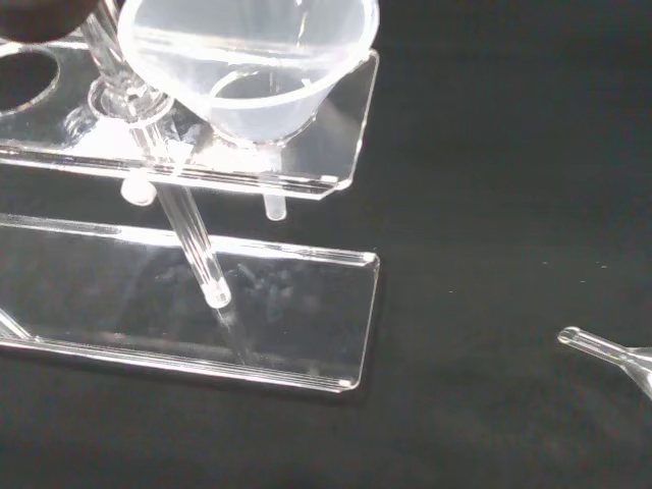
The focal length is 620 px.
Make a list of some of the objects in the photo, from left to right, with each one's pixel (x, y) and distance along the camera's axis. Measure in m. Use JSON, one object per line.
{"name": "clear glass tube", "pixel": [127, 96], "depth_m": 0.256}
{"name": "clear acrylic rack", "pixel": [185, 299], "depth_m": 0.411}
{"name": "clear glass funnel", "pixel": [637, 363], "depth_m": 0.355}

